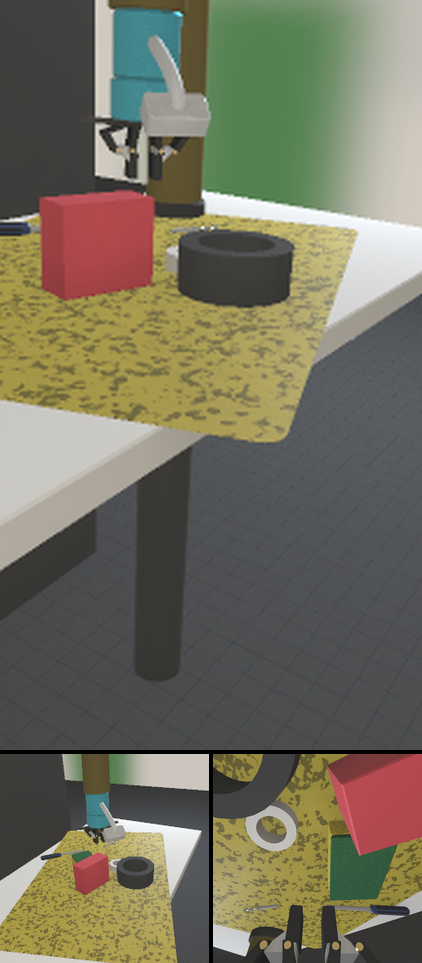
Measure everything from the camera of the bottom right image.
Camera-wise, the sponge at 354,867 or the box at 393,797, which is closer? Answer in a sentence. That's the box.
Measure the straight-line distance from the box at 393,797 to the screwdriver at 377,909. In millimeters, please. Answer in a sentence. It comes to 241 mm.
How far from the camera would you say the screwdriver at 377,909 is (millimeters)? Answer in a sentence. That's 256 mm.
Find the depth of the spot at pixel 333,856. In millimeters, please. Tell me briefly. 143 mm or so.
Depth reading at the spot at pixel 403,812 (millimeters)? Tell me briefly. 67 mm or so.
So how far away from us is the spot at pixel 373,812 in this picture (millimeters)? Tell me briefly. 67 mm.
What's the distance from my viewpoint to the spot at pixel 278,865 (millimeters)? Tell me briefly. About 202 mm.
